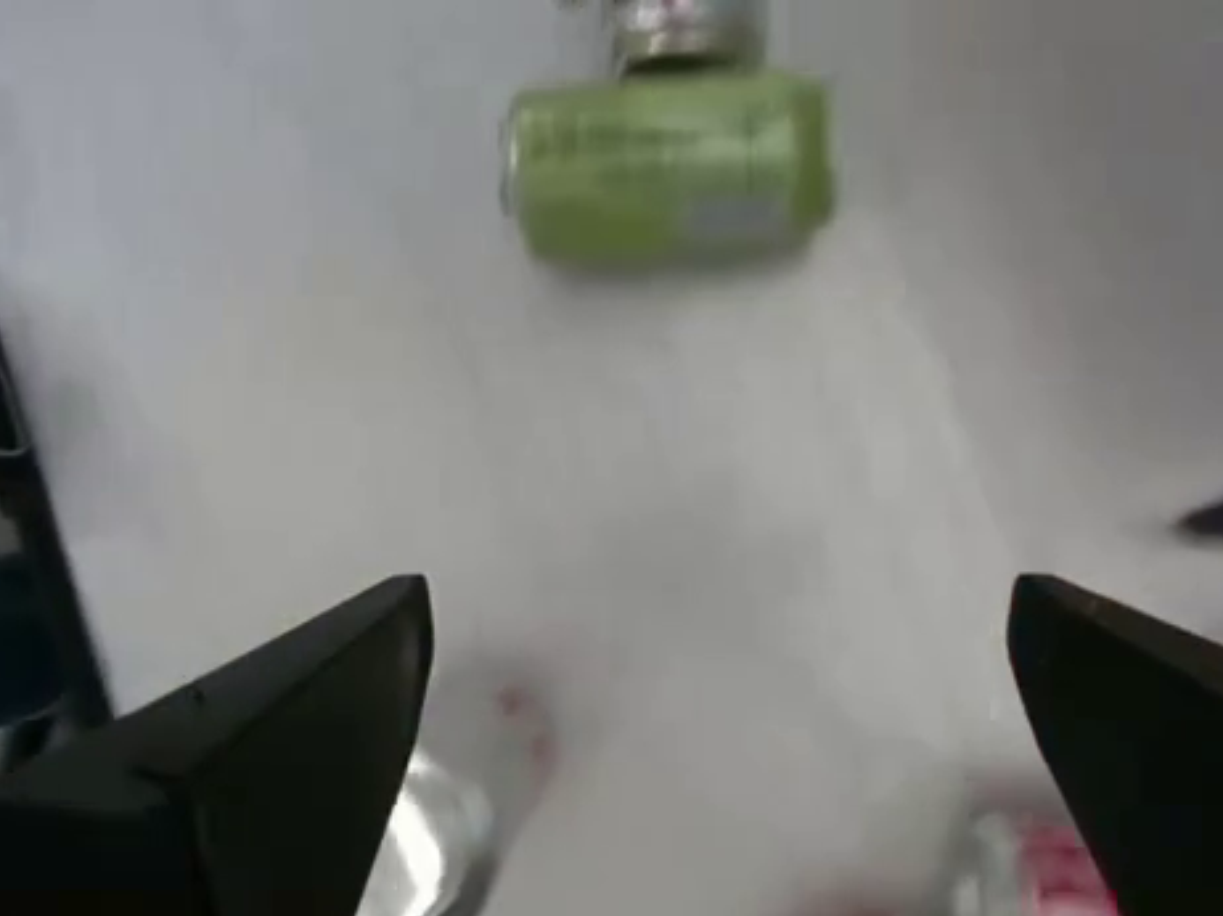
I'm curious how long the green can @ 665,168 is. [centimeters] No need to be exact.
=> 12 centimeters
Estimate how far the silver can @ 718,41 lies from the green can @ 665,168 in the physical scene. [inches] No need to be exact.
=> 2 inches
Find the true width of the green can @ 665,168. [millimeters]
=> 64 millimeters
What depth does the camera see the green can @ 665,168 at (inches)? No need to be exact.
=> 12 inches
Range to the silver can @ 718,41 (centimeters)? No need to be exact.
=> 31 centimeters
